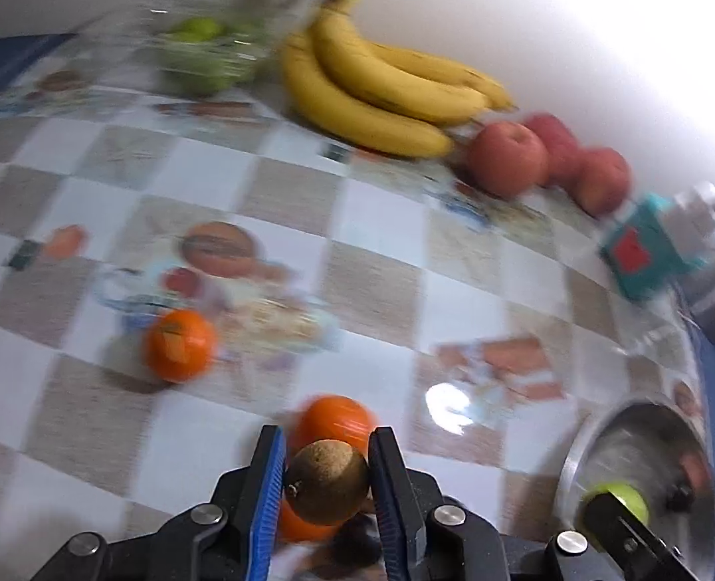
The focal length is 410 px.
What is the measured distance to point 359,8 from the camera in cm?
35.0

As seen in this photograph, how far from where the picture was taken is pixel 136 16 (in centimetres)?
31.9

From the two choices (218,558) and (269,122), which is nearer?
(218,558)

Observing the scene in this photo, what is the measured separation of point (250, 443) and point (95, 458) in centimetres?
8.2

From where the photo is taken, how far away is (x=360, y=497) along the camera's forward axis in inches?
4.19

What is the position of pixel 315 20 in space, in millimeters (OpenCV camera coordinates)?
(-31, -237, 299)

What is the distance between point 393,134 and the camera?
317 mm

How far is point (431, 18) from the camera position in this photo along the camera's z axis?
352 mm

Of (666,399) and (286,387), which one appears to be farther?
(666,399)

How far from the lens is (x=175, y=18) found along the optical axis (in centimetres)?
34.1

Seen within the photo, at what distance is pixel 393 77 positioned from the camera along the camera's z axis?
0.298 m

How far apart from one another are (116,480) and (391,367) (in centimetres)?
16.2

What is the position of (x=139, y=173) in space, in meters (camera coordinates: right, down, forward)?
(-0.153, -0.087, 0.254)

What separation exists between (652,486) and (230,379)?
0.337 m

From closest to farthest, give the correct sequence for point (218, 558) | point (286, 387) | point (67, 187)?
point (218, 558) → point (286, 387) → point (67, 187)

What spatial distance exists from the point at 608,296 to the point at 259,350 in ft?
1.041

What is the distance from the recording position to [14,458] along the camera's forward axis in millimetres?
140

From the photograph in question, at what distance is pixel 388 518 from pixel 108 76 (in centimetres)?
43.5

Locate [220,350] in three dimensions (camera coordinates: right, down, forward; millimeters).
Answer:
(-73, 32, 208)

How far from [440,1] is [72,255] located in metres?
0.402

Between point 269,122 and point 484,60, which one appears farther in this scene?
point 484,60

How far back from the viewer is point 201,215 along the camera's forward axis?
0.251m

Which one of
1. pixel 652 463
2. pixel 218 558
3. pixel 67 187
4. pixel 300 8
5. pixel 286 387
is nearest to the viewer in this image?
pixel 218 558
